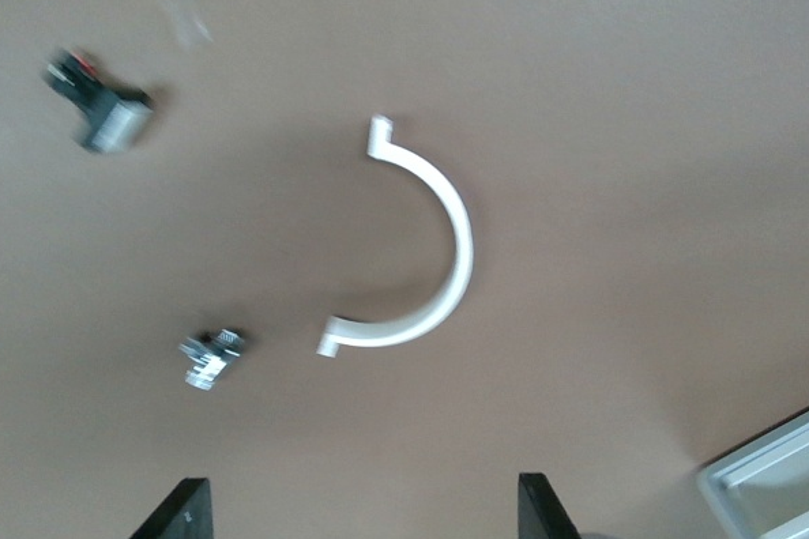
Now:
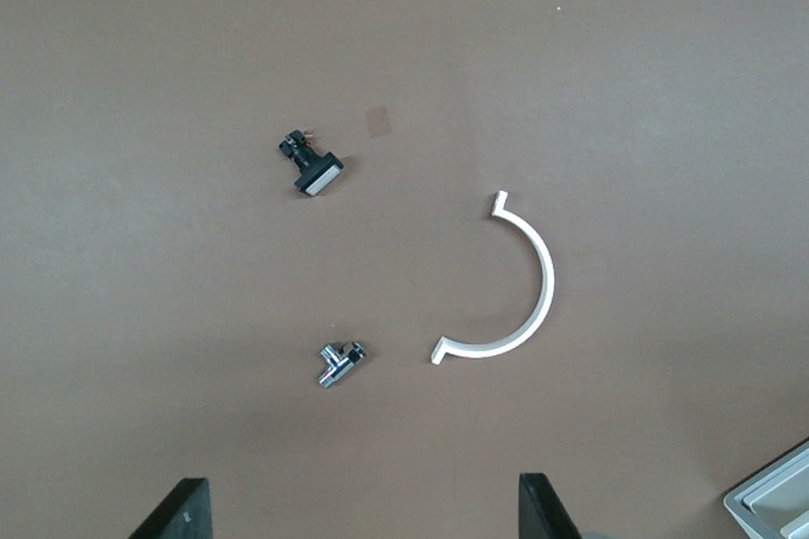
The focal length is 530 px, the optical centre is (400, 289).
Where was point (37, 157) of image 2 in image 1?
out of view
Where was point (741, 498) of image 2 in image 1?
[721, 476]
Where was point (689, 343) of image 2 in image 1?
[664, 301]
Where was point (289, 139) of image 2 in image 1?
[57, 69]
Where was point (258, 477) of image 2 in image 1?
[153, 479]
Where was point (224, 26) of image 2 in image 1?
out of view
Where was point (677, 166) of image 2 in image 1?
[653, 47]
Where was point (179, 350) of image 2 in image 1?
[16, 356]
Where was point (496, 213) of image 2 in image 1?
[376, 151]
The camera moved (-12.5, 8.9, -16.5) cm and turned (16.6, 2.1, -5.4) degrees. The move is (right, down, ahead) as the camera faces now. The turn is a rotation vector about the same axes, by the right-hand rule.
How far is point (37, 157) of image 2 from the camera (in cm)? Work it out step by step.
In image 1: out of view, so can't triangulate
Depth by eye ≈ 57.4 cm
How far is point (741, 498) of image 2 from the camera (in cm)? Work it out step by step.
In image 1: (721, 476)
Lens distortion: small
Corrected for the turn = (721, 476) rotated by (-16.6, -2.1, 5.4) degrees = (718, 703)
Parallax in y = 703 − 498 = 205 px
Pixels from centre = 703 − 289 = 414 px
Depth = (focal length × move down − pixels from centre × move ahead) / parallax = (530 × 8.9 − 414 × (-16.5)) / 205 = (4717 − (-6831)) / 205 = 11548 / 205 = 56.3 cm
